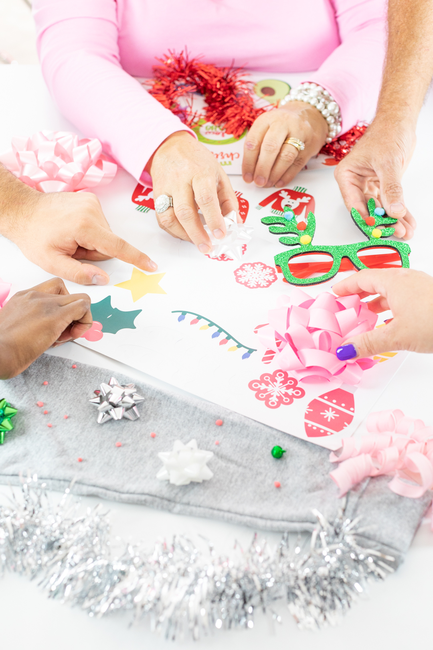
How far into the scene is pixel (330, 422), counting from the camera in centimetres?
61.7

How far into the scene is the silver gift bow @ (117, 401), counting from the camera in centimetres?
61.9

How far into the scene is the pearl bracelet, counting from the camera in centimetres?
87.8

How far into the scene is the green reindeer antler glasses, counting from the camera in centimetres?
76.7

